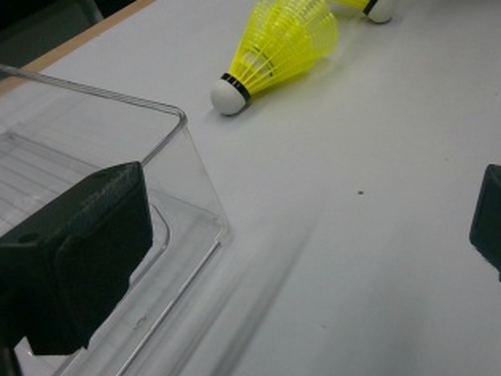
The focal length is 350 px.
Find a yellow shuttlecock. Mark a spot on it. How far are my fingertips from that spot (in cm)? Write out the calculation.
Where the fingertips would meet: pixel (319, 211), depth ~ 11.2 cm
Yellow shuttlecock: pixel (288, 37), depth ~ 25.5 cm
Ahead = object depth - fingertip depth = 25.5 - 11.2 = 14.3 cm
Right of the fingertips ~ -0.9 cm
Down from the fingertips ~ -12.0 cm
Distance = sqrt(ahead**2 + right**2 + down**2) = sqrt(14.3**2 + (-0.9)**2 + (-12.0)**2) = 18.7 cm
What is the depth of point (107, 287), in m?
0.072
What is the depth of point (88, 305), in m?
0.067
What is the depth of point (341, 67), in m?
0.293
